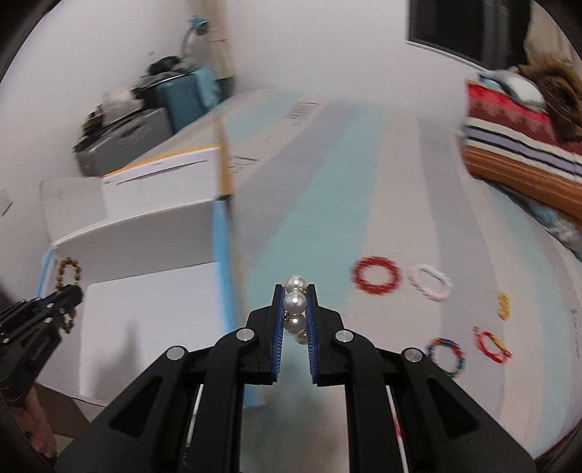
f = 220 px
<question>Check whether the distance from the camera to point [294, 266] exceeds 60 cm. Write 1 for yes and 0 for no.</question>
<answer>0</answer>
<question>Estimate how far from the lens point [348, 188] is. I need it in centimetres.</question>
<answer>~50.6 cm.</answer>
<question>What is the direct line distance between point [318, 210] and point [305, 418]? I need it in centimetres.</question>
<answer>~36.1 cm.</answer>
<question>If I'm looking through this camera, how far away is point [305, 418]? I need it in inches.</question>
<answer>~7.6 in.</answer>
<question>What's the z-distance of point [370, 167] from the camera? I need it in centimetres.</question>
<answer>~58.5 cm.</answer>
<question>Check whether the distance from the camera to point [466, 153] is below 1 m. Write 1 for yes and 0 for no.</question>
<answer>1</answer>
